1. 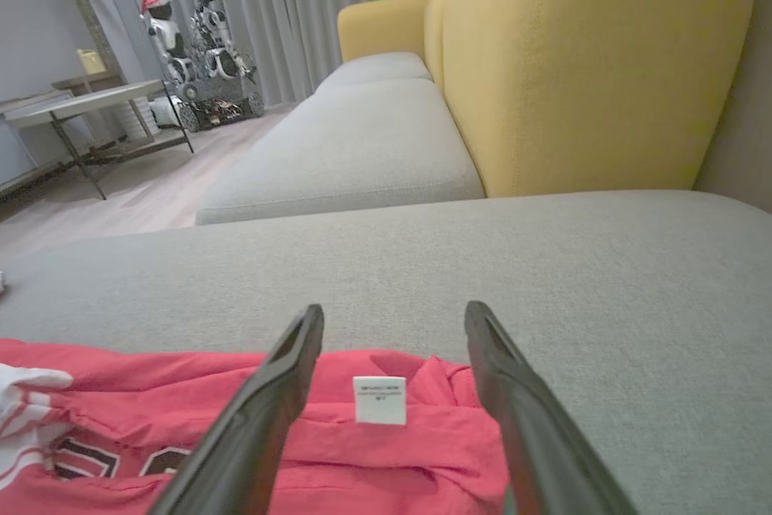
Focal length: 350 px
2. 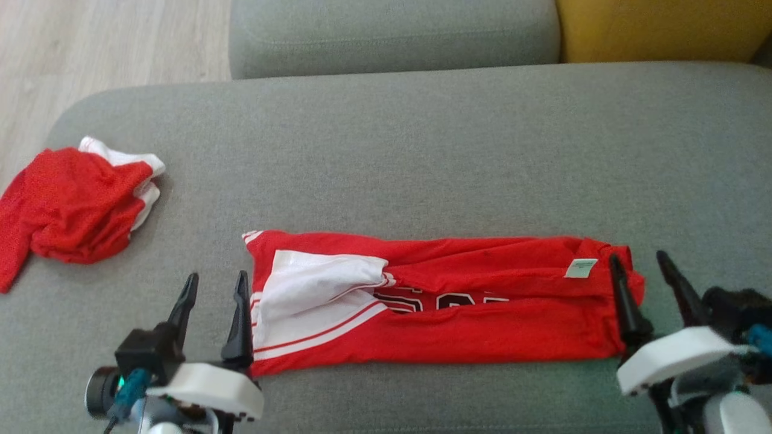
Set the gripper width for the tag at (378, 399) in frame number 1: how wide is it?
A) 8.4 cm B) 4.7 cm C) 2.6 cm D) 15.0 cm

C

